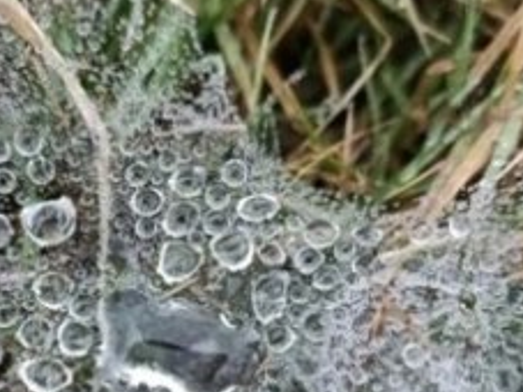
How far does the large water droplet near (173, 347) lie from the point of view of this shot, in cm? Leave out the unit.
18.5
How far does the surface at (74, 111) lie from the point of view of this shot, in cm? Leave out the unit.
18.6
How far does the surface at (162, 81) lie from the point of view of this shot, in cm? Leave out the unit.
19.1
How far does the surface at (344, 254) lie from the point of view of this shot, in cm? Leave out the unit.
18.8
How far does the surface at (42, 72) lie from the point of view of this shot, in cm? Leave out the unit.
18.7
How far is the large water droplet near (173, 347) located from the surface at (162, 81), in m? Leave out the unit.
0.021
